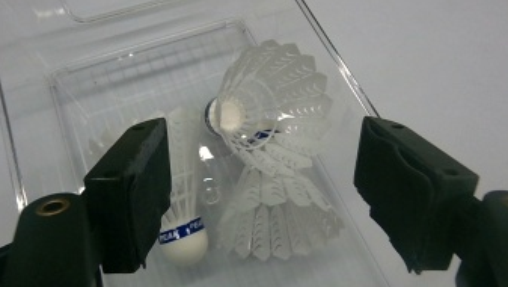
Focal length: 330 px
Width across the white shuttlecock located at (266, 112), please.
about 6.1 centimetres
